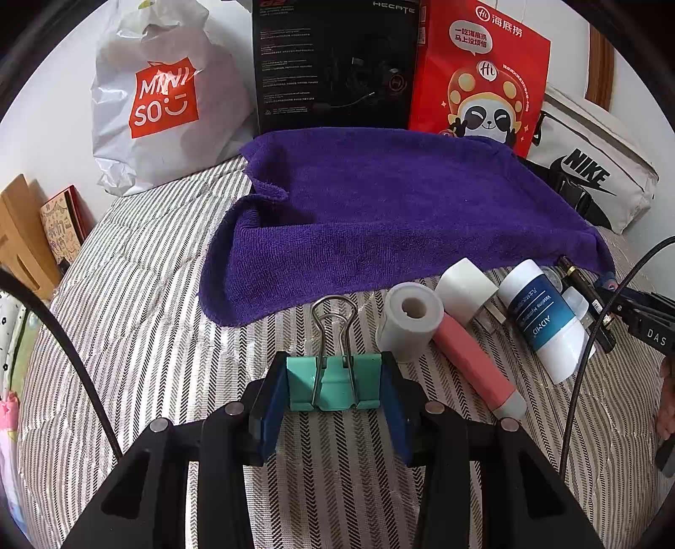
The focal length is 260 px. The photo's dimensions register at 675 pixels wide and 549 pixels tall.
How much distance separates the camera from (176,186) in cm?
25.7

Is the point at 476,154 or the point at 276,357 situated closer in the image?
the point at 276,357

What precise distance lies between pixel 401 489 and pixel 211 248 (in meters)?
0.153

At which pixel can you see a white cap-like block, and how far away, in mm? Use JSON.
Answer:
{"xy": [464, 287], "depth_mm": 128}

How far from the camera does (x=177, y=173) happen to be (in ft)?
0.853

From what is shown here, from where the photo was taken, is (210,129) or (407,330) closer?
(407,330)

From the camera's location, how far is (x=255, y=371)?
0.123 m

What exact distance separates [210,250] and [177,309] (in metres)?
0.051

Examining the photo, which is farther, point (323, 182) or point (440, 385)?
point (323, 182)

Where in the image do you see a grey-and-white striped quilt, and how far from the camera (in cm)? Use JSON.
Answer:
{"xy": [148, 296], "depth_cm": 15.3}

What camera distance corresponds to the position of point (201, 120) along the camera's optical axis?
0.703 ft

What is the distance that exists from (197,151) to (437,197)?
0.278 metres

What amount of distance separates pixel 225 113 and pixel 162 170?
0.341 feet

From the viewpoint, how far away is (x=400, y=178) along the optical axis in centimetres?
24.3

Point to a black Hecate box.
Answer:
[333, 63]

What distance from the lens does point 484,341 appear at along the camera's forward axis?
0.133m

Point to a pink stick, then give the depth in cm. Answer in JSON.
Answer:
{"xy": [477, 372], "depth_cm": 11.1}

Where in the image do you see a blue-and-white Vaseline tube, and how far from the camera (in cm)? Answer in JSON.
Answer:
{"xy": [544, 321], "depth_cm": 11.1}

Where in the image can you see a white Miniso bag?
(160, 97)

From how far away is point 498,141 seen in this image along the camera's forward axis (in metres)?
0.274

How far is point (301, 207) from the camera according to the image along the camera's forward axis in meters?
0.203

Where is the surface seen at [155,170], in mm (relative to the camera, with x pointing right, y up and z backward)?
(-221, 152, -238)

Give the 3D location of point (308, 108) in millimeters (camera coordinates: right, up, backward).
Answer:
(-33, 240, -273)
